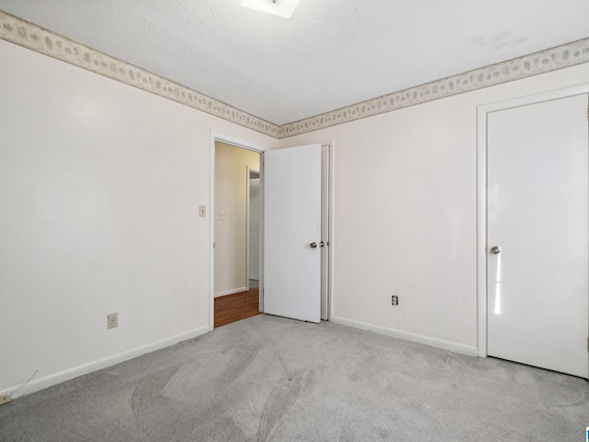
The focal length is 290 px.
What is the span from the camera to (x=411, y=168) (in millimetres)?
2836

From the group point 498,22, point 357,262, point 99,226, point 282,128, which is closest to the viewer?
point 498,22

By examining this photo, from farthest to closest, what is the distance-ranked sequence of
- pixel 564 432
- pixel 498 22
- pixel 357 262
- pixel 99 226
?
pixel 357 262 → pixel 99 226 → pixel 498 22 → pixel 564 432

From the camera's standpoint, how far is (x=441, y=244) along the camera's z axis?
2667mm

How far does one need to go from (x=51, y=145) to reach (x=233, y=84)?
5.05 feet

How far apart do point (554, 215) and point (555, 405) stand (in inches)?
51.1

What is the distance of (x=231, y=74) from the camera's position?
2.54m

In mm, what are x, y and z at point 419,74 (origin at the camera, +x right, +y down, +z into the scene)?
(1104, -1296, 2541)

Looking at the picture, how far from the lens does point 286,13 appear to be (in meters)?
1.71

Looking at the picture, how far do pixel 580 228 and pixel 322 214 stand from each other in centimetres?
222

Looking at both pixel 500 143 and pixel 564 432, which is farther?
pixel 500 143

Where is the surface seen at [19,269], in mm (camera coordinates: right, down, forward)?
(-1799, 318, 1876)

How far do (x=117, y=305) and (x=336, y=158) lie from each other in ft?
8.53

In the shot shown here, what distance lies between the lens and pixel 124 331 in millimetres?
2376

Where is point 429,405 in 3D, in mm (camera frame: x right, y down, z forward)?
(842, 1154, 1804)

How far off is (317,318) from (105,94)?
294cm

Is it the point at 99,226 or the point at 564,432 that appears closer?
the point at 564,432

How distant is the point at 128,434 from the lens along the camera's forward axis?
5.06ft

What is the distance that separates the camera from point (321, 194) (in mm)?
3432

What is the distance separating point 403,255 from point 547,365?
1.33 meters

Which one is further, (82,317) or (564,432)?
(82,317)

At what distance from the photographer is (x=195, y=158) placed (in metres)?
2.89

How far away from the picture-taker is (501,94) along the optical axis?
94.2 inches
